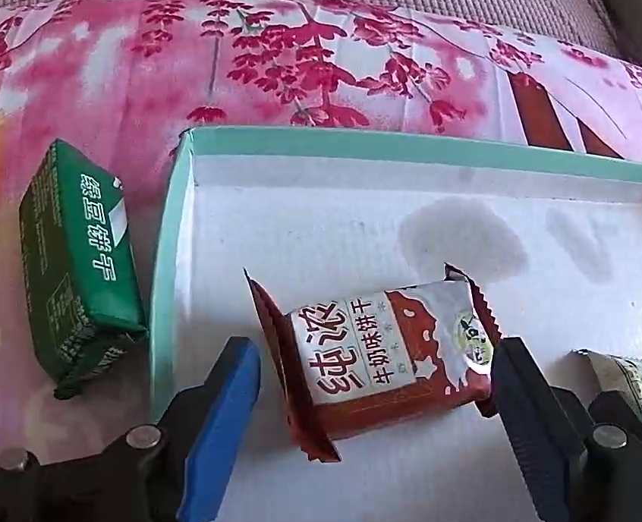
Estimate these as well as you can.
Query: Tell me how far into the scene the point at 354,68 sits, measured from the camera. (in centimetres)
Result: About 21.9 centimetres from the camera.
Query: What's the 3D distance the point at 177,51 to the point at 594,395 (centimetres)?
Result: About 24.5 centimetres, straight-line.
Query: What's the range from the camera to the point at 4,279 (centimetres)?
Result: It's about 14.6 centimetres away.
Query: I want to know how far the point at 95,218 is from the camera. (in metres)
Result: That's 0.128 metres.
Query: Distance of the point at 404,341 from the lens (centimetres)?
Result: The camera is 13.5 centimetres from the point at 404,341.
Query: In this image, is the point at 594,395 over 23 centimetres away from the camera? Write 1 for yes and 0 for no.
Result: 0
